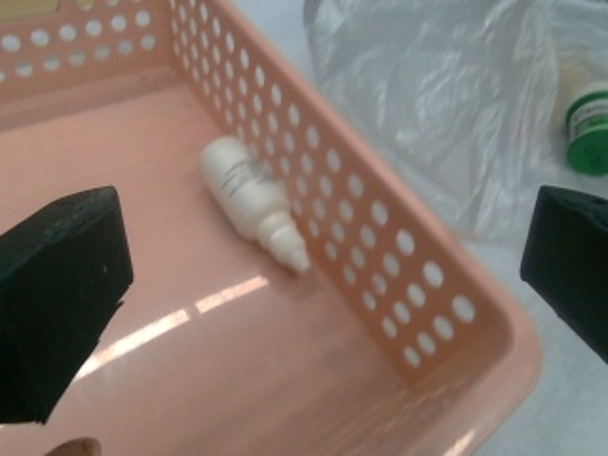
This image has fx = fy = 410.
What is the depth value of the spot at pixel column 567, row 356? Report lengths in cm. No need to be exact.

20

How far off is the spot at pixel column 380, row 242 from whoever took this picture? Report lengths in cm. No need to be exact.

16

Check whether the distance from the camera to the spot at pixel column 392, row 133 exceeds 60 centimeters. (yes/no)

No

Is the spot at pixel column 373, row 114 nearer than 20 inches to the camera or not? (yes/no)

Yes

